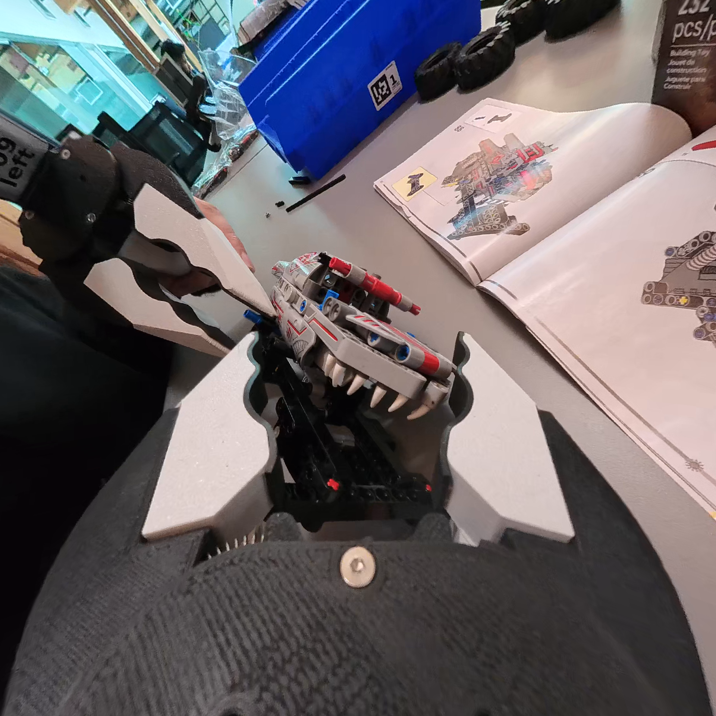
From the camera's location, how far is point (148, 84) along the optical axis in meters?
4.551

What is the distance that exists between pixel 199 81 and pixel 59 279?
115.1 cm

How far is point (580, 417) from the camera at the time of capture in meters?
0.125

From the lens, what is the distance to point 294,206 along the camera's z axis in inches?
15.84

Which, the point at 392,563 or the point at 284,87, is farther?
the point at 284,87

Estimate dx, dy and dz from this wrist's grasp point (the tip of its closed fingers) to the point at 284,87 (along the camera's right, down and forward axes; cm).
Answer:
(-7.9, -27.6, 17.0)

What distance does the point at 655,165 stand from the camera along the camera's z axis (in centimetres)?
14.9

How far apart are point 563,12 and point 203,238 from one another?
1.174ft

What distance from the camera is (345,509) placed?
101mm

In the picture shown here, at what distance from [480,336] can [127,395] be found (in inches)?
13.94

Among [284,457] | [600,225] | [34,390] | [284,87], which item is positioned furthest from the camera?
[284,87]

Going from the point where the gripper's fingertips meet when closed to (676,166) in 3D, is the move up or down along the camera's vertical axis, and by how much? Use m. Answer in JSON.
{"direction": "up", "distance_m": 0.073}

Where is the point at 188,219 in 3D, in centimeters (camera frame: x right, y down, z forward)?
(-9.2, -7.5, 16.2)

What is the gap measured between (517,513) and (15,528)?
1.104ft

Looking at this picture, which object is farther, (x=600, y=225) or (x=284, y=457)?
(x=600, y=225)

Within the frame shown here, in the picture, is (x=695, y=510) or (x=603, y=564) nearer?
(x=603, y=564)

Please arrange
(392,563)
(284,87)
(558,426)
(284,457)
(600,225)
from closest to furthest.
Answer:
(392,563) → (558,426) → (284,457) → (600,225) → (284,87)

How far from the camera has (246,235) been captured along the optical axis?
457 mm

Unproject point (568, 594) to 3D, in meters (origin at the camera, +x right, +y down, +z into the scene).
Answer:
(0.035, 0.039, 0.050)

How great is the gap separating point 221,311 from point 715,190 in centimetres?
39.5

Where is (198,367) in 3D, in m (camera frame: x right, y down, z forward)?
(-0.173, 0.010, 0.327)

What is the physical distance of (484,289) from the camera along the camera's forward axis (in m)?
0.168

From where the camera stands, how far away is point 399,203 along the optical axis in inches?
10.61

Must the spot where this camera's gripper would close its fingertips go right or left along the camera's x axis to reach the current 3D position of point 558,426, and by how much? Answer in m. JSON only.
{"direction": "right", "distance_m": 0.054}

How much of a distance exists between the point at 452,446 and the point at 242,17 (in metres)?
5.963

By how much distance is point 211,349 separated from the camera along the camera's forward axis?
16.5cm

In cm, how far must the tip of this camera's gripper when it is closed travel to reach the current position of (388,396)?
4.5
